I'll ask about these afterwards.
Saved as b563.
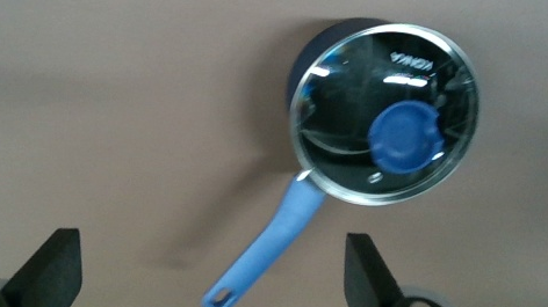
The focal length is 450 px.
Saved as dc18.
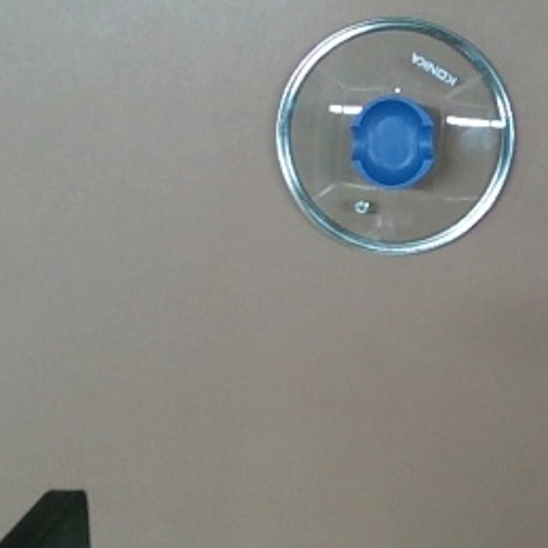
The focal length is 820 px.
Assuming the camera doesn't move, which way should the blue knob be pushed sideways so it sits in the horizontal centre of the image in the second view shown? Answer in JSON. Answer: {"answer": "left"}
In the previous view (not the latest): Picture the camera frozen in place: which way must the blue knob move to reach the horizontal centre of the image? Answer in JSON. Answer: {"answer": "left"}
